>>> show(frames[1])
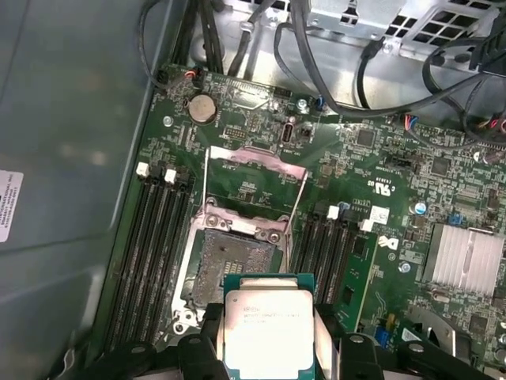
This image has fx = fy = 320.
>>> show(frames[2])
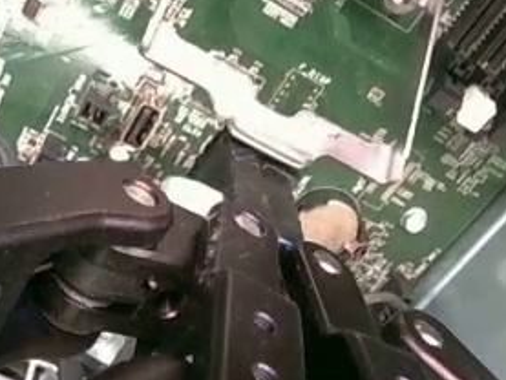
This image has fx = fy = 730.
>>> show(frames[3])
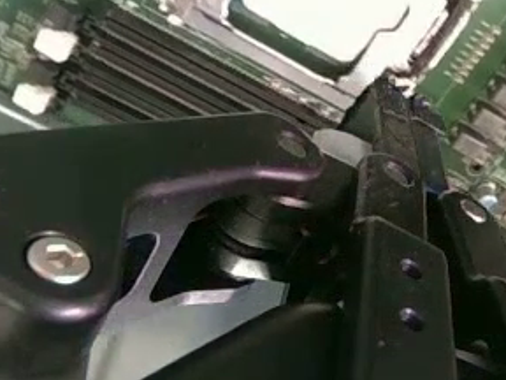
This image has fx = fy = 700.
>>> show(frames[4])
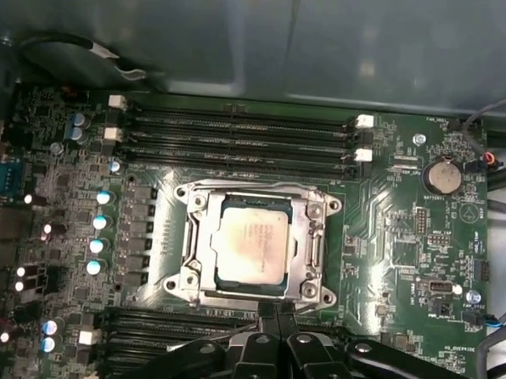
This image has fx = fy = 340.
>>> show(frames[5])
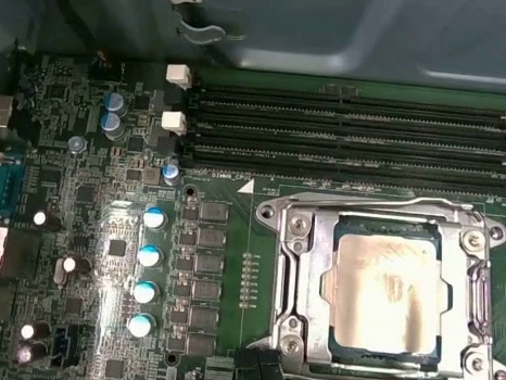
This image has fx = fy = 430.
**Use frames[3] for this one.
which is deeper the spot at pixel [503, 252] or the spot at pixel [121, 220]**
Looks like the spot at pixel [503, 252].

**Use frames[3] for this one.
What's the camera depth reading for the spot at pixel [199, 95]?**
The spot at pixel [199, 95] sits about 228 mm away.

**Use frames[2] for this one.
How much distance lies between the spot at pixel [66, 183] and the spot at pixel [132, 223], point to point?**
roughly 11 mm

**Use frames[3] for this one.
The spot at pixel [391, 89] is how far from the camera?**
155 mm, roughly.

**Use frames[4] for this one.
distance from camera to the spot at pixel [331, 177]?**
Close to 207 mm.

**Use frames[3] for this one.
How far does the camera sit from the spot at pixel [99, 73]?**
Roughly 225 mm.

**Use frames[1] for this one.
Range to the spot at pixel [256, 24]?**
Estimated at 251 mm.

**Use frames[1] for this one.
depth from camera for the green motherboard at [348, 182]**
Looks like 231 mm.

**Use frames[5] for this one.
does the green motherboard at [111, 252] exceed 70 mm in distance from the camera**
Yep

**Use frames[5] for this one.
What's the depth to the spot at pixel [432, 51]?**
It's about 173 mm away.

